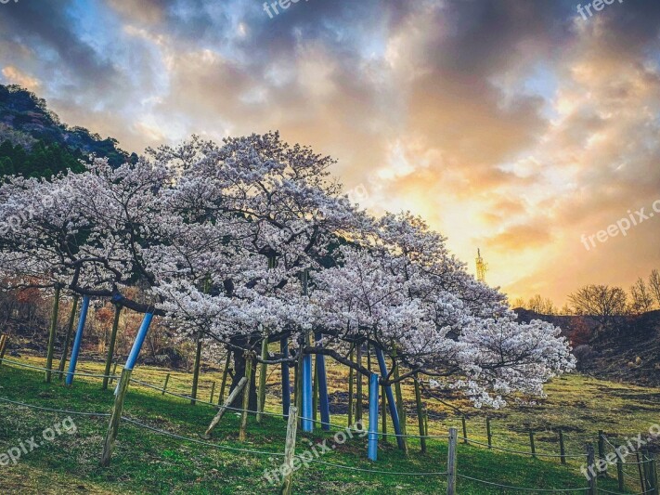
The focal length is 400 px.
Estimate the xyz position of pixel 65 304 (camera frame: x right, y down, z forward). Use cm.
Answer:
(-2980, 639, 4569)

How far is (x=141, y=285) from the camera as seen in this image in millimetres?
52753

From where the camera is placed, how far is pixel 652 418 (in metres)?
34.4

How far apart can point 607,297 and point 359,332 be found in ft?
257

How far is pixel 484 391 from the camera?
14.6m

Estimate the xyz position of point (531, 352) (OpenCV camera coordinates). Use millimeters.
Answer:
(7641, 3980, 14923)

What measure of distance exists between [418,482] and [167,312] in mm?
11390

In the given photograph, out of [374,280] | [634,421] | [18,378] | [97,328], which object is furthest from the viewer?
[97,328]

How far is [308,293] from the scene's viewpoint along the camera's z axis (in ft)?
64.7

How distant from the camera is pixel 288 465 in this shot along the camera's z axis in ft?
28.7

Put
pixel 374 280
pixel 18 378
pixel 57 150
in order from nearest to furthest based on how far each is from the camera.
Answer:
pixel 374 280 < pixel 18 378 < pixel 57 150

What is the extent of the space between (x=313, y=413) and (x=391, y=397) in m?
3.60

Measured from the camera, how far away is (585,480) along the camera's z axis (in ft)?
56.2

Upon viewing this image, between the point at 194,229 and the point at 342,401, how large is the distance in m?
25.0

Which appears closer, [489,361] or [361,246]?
[489,361]

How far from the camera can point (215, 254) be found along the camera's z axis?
1983cm

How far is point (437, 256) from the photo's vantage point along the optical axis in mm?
21067

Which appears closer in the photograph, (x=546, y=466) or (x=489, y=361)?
(x=489, y=361)

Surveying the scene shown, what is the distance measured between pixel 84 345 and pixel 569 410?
49.0 metres

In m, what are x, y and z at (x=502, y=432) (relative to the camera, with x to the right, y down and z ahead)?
(13.52, 14.46, 30.86)

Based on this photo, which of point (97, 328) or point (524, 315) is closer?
point (97, 328)

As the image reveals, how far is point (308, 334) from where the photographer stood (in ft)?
56.9

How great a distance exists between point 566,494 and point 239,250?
18.1m
